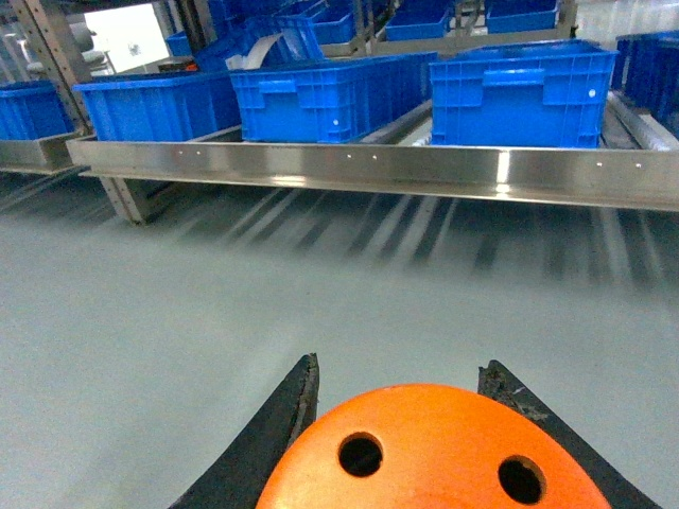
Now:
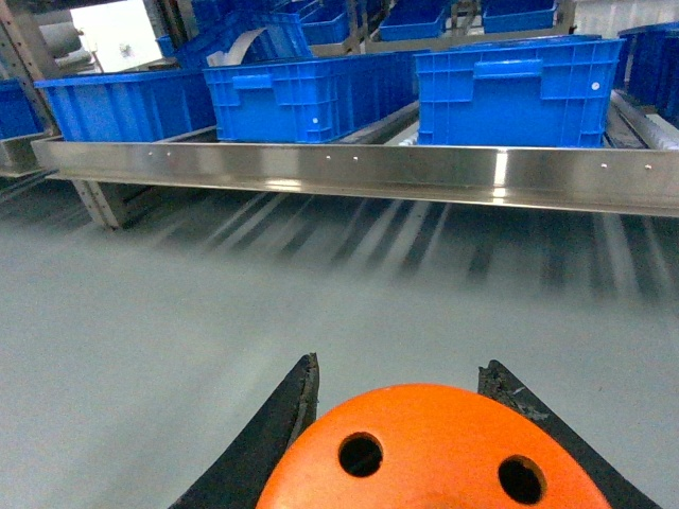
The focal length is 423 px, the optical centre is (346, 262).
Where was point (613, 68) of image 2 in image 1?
[608, 77]
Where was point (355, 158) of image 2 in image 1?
[374, 157]
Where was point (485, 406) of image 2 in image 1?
on the gripper
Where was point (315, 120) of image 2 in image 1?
[336, 122]
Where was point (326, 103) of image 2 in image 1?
[345, 106]
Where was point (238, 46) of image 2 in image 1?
[257, 50]
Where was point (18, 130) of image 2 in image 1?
[49, 130]
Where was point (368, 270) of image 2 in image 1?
[380, 262]
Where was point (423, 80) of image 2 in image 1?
[437, 86]
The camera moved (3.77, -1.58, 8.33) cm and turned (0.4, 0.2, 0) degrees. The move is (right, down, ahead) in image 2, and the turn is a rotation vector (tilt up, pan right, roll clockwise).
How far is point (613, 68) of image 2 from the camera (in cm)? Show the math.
Same point in image 1: (608, 77)
Lens distortion: small
Corrected for the turn = (608, 77) rotated by (-0.4, -0.2, 0) degrees = (605, 81)
Parallax in y = 81 − 68 = 13 px
Pixels from centre = 81 − 262 = -181 px
Depth = (focal length × move down − pixels from centre × move ahead) ÷ parallax = (423 × (-1.58) − (-181) × 8.33) ÷ 13 = (-668.34 − (-1507.73)) ÷ 13 = 839.39 ÷ 13 = 64.6 cm
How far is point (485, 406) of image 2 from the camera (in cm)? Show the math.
Same point in image 1: it moves with the camera, so can't triangulate
Estimated depth ≈ 7.4 cm
